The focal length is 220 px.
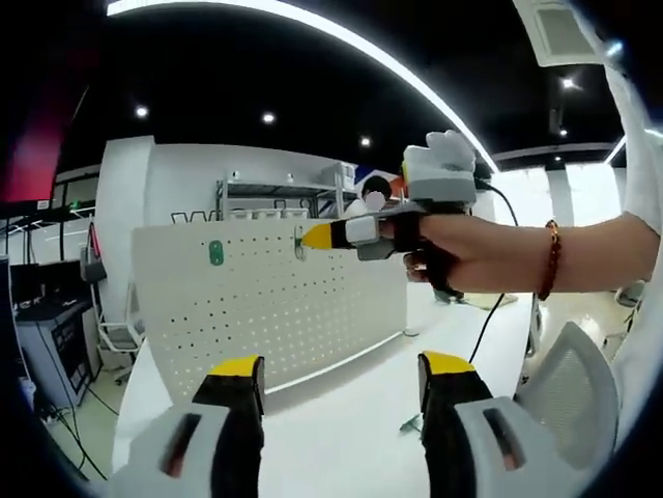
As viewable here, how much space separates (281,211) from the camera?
2434 mm

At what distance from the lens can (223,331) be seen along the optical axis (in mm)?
355

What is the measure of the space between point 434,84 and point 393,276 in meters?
2.928

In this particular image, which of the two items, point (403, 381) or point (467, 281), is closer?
point (467, 281)

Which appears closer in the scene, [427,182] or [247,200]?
[427,182]

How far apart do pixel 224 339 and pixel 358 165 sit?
4276 millimetres

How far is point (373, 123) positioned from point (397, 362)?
364.0 centimetres

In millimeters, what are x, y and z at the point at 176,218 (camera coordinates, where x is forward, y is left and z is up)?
(2123, 1956, 428)

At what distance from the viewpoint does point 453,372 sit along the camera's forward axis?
78 millimetres

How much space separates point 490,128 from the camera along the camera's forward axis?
2920mm

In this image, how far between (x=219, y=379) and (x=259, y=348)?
1.198ft

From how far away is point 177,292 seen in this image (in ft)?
1.005

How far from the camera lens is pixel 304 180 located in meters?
3.320

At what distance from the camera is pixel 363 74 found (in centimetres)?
197.3

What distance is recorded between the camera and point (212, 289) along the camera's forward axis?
0.348 m

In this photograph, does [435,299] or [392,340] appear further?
[435,299]

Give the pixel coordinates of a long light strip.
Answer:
(311, 16)

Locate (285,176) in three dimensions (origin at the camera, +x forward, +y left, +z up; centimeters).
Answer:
(311.2, 78.3, 115.9)
